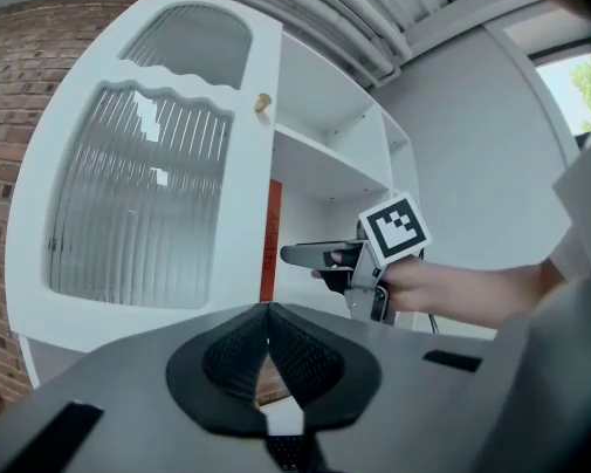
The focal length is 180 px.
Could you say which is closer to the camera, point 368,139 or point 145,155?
point 145,155

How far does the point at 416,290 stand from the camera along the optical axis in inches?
8.12

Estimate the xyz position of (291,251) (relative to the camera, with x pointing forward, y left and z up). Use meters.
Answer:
(0.253, 0.005, -0.021)

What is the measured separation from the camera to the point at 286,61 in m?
0.354

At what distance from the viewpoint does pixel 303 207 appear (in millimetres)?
580

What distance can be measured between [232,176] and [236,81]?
152 millimetres

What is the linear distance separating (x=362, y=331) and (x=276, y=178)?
41.2 cm

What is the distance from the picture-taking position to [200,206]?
173mm

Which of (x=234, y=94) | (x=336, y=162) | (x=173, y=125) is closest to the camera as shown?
(x=173, y=125)

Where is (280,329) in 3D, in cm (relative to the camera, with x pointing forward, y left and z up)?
(9.8, 0.8, -5.5)

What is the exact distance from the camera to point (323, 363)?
70 millimetres

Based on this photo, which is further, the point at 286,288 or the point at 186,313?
the point at 286,288

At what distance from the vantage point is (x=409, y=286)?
0.206 meters

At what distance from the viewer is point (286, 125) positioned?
1.794 ft

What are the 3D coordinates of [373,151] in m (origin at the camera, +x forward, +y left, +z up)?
(0.513, -0.256, 0.264)

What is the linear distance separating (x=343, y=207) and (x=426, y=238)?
42.8cm

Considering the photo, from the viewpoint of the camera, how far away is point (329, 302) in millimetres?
640

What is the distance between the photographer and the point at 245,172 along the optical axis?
200mm

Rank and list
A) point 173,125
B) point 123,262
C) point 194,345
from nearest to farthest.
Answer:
point 194,345 → point 123,262 → point 173,125

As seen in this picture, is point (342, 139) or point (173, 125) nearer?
point (173, 125)

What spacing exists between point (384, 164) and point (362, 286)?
1.413 ft

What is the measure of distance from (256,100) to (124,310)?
1.024ft

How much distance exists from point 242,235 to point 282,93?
21.27 inches
